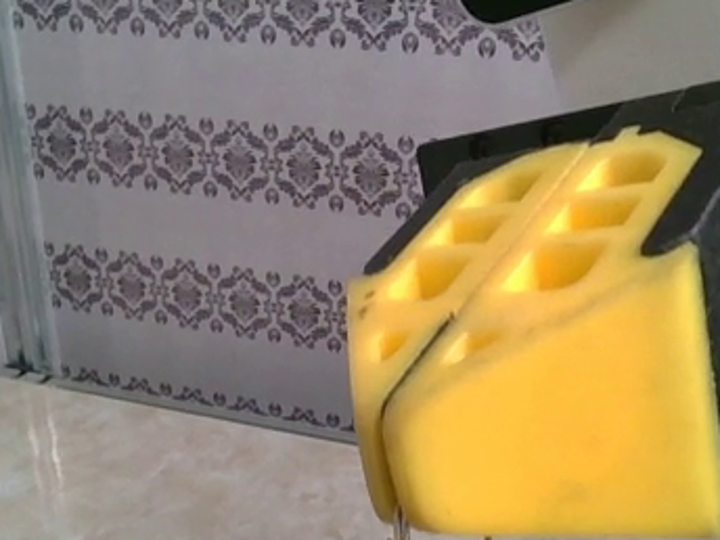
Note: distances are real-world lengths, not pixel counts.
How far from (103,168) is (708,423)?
2.452ft

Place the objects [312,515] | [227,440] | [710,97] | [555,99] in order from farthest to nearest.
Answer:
[227,440] > [555,99] > [312,515] > [710,97]

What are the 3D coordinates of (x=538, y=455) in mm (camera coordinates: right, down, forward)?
(19, 20, 87)

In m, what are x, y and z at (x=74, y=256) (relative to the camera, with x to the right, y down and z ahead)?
(-0.279, -0.012, 0.818)

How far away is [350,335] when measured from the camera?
0.10m

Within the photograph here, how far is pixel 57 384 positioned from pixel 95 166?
8.23 inches

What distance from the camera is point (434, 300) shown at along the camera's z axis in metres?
0.10

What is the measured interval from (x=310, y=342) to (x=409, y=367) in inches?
26.53

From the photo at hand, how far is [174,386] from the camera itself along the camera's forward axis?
0.83 meters

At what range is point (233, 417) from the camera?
0.76 meters

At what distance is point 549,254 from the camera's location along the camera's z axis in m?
0.10

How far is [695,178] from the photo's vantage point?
0.10m

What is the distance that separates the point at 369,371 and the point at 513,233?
0.03 meters

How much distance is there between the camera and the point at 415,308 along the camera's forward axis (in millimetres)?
104

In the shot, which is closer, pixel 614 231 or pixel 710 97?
pixel 614 231

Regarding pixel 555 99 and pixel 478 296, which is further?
pixel 555 99

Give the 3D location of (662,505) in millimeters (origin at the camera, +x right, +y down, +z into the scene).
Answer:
(34, 26, 88)

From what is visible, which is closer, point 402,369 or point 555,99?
point 402,369

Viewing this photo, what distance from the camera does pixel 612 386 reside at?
0.09 meters

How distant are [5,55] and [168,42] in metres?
0.16

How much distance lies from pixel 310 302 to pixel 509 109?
0.805 ft

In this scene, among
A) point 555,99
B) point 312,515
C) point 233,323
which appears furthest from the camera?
point 233,323

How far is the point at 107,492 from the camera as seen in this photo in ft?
1.98
